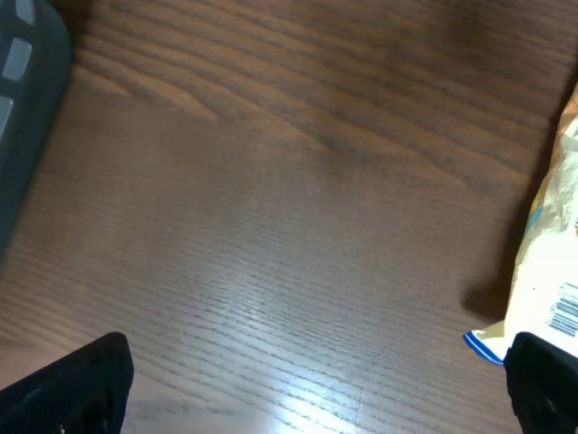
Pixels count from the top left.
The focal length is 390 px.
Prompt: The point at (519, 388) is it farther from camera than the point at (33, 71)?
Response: No.

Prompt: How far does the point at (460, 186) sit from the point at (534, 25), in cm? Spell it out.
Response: Ten centimetres.

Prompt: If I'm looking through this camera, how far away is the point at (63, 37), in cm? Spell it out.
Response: Twenty-five centimetres.

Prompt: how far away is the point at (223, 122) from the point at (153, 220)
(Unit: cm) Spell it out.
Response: Eight centimetres.

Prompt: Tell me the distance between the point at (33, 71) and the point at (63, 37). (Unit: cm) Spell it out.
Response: Four centimetres.

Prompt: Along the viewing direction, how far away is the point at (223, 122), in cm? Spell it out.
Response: Twenty-five centimetres.

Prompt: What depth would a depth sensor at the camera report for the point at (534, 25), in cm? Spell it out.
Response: Twenty-two centimetres.

